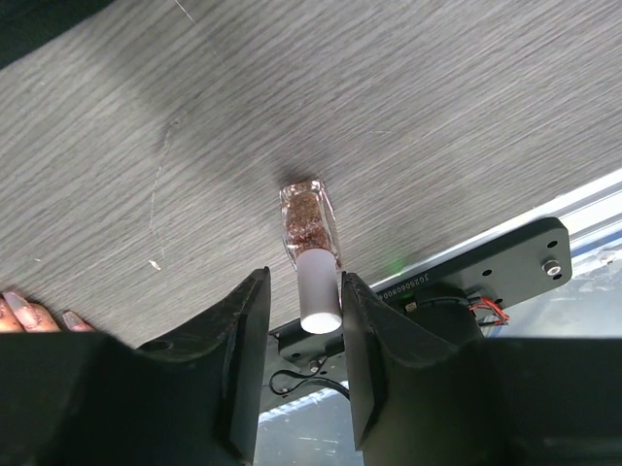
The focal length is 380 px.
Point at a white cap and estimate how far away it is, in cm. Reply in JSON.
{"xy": [316, 264], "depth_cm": 14.5}
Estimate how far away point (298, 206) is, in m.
0.16
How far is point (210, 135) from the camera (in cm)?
15.4
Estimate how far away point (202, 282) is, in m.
0.22
